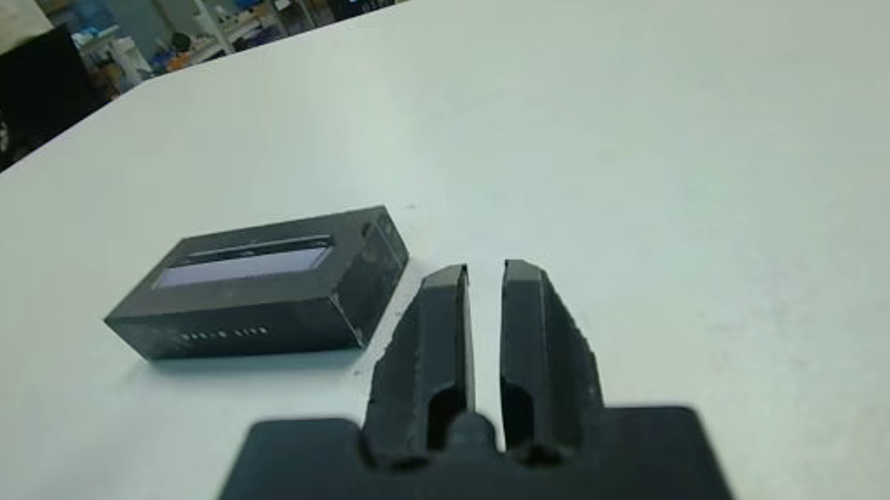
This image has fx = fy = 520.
Q1. How long does the closed box at [262, 283] measure from end to end?
a) 7.5 cm
b) 12.2 cm
A1. b

Q2. Camera distance of the closed box at [262, 283]?
a) 37.4 cm
b) 19.2 cm
A2. b

